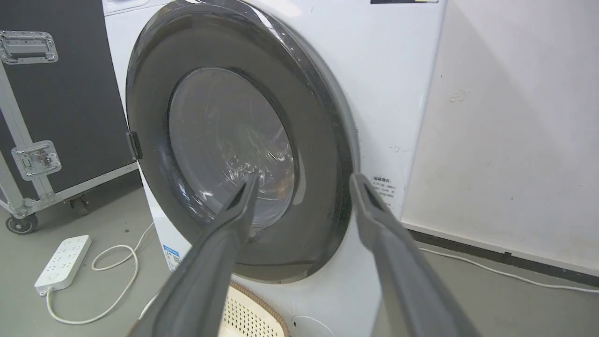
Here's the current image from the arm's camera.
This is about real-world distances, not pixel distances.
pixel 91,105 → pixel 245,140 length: 0.95 m
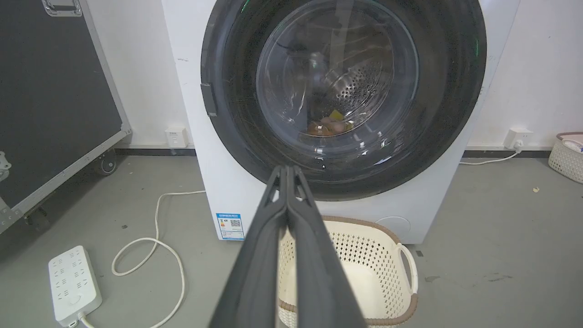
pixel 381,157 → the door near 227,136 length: 0.32 m
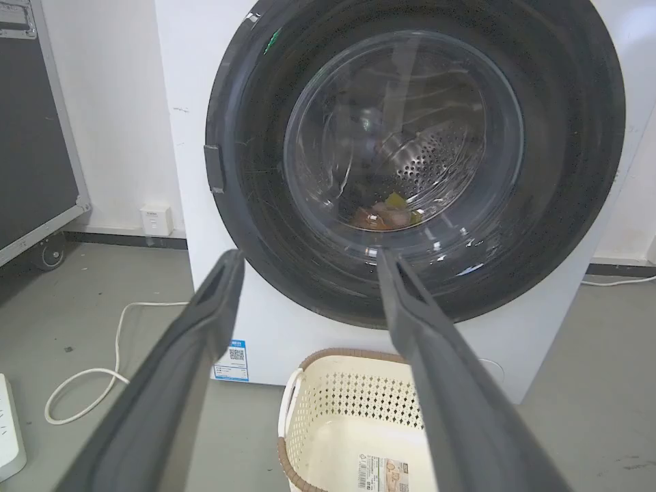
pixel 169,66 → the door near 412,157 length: 0.34 m
